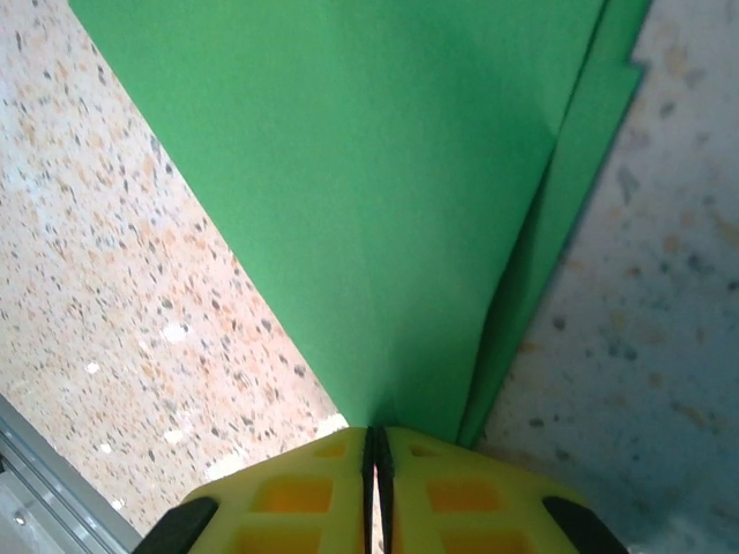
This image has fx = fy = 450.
Looking at point column 217, row 233 and point column 415, row 210, what sits nearer the lens is point column 415, row 210.
The distance between the lens and point column 199, row 200 is 9.8 cm.
Point column 56, row 519 is at a depth of 26.9 cm.
The estimated depth of point column 400, row 425 from the camera is 8.7 cm.
As far as I can tell, point column 225, row 161 is 8.9 cm from the camera.
The distance separating point column 217, row 233 and point column 225, row 161 is roughly 1.8 cm.
The z-distance from the camera to point column 159, row 435 is 15.1 cm.
Going straight from point column 400, row 425 to point column 159, row 435 covers 10.2 cm.
